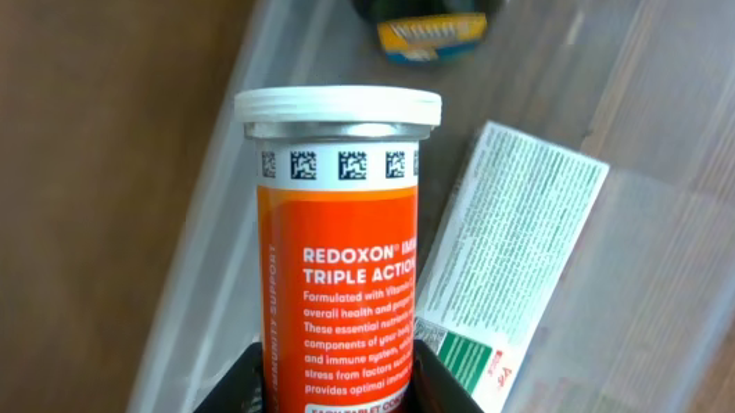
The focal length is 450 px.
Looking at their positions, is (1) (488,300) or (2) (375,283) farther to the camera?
(1) (488,300)

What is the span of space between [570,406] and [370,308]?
0.630 feet

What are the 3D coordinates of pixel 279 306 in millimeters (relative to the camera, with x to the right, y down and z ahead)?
(-15, 17, 75)

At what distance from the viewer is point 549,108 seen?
0.21m

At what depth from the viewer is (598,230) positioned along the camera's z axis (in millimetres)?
211

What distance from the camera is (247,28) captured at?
21.6 cm

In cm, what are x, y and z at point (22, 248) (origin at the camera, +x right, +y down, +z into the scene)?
(-19.0, 2.3, 23.6)

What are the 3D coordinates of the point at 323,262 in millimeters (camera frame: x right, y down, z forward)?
(-7, 9, 70)

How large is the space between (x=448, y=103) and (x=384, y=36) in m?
0.06

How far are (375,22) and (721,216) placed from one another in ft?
0.58

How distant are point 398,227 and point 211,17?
19.2 cm

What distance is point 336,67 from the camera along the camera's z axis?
21.4 cm

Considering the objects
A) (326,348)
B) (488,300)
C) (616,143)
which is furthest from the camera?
(616,143)

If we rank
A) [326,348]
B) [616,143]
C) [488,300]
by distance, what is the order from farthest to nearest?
1. [616,143]
2. [488,300]
3. [326,348]

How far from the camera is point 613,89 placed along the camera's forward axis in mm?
205

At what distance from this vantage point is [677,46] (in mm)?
202

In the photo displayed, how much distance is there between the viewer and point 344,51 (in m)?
0.21

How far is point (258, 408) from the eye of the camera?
0.07m

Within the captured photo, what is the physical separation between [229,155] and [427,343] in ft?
0.42

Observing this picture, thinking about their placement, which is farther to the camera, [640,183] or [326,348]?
[640,183]

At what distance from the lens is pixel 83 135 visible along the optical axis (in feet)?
0.75

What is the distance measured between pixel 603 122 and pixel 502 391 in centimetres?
12.6
